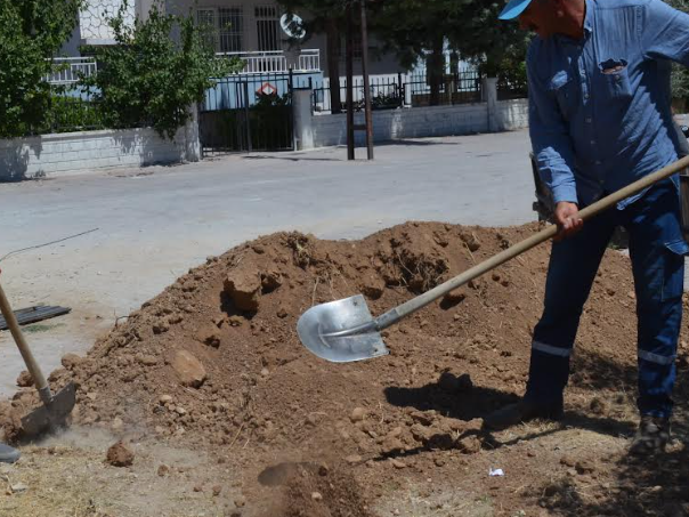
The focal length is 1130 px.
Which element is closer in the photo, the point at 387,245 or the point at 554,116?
the point at 554,116

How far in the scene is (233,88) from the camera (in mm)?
28817

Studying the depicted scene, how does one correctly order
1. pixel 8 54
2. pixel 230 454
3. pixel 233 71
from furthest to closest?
pixel 233 71
pixel 8 54
pixel 230 454

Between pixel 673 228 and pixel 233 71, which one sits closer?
pixel 673 228

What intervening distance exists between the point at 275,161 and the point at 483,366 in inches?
690

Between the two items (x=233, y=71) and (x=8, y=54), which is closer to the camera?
(x=8, y=54)

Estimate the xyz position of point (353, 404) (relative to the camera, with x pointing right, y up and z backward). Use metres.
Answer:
(0.04, -0.68, -5.25)

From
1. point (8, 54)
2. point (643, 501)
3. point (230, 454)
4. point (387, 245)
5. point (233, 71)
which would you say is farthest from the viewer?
point (233, 71)

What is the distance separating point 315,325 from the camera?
505cm

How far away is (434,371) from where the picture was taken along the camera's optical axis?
571 cm

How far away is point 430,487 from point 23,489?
166 centimetres

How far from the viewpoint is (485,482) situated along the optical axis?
14.9 ft

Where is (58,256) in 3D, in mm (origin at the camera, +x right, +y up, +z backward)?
(-2885, 24, -11202)

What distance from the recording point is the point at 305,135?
85.0 ft

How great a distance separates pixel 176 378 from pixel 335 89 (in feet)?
75.8

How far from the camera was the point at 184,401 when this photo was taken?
5.50m

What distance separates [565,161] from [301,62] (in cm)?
2688

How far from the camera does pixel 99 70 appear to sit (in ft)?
75.5

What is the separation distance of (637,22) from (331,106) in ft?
78.9

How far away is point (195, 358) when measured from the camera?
5764 millimetres

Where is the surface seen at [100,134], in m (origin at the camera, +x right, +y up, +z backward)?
(-4.86, 2.49, -22.20)

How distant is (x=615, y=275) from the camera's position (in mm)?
7102

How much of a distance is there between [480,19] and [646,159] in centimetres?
2358
